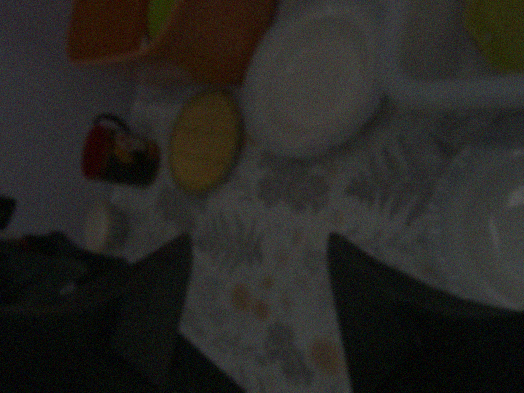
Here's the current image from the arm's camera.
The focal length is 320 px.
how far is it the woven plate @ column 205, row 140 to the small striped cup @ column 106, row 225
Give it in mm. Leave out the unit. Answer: 293
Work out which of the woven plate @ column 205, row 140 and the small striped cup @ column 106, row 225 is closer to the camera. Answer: woven plate
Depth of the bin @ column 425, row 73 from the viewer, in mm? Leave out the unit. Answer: 249
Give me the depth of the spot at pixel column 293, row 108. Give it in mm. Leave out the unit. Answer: 433
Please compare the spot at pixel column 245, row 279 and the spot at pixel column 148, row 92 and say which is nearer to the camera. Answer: spot at pixel column 245, row 279
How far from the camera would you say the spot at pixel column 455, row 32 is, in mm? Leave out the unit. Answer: 282
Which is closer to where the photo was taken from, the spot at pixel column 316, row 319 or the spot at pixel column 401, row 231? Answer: spot at pixel column 401, row 231
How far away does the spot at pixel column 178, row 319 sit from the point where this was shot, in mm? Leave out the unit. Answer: 125
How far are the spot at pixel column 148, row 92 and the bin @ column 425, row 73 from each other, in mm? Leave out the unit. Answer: 613
